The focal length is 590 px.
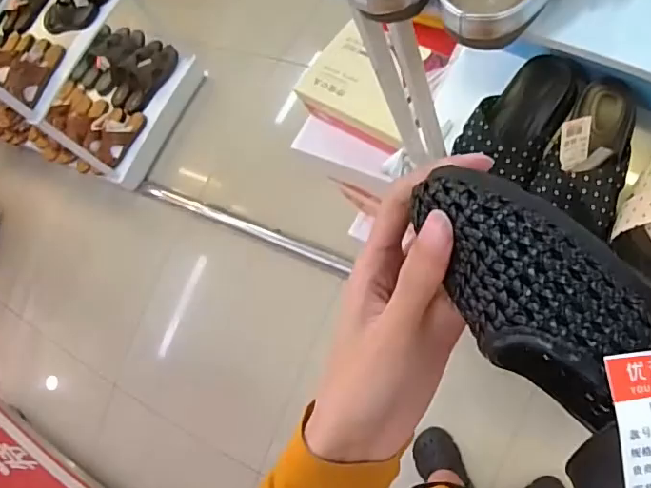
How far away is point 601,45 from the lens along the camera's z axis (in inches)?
12.89

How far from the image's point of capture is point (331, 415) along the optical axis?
26.0cm

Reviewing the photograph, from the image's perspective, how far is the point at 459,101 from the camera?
703mm

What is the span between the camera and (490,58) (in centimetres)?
72.0

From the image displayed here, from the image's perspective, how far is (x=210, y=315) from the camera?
180.5cm

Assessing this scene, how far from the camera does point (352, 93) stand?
97.2 cm
